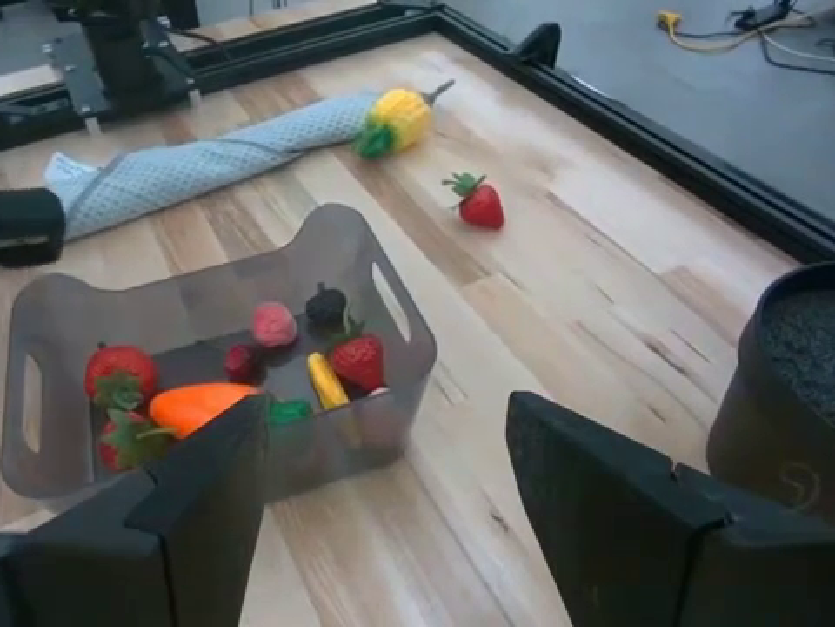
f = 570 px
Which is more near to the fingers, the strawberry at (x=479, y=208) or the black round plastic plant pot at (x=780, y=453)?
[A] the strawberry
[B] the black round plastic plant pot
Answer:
B
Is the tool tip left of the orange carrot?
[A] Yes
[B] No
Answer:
B
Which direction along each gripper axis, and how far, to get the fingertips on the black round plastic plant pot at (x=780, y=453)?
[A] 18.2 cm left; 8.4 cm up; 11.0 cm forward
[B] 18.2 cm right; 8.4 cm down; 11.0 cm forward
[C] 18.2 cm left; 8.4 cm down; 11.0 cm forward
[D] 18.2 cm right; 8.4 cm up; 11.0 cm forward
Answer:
B
